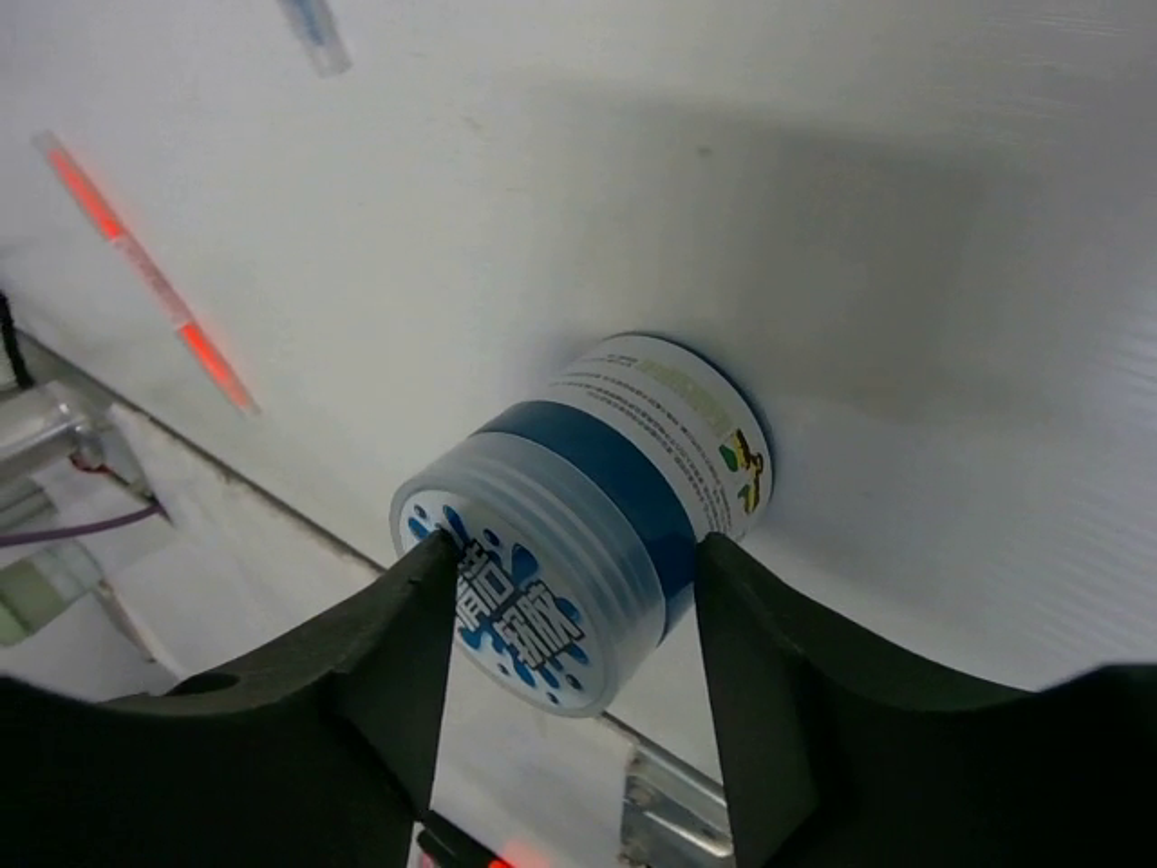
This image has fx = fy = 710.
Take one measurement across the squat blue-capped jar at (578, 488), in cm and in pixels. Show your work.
True size ≈ 5.6 cm
Opposite edges: (517, 403), (676, 622)
Size in the image = √((676 − 517)² + (622 − 403)²) = 271 px
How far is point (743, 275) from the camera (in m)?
0.154
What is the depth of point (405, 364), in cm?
24.9
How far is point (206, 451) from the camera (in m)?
0.423
